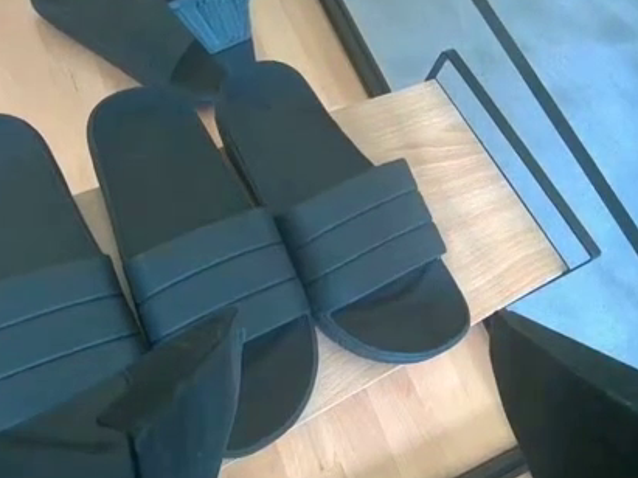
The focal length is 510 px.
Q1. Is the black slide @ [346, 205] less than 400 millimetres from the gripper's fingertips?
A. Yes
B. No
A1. A

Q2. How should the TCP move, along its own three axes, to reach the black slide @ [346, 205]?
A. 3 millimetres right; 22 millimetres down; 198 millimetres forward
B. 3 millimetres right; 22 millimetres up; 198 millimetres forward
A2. A

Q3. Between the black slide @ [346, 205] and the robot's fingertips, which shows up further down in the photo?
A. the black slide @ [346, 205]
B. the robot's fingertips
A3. B

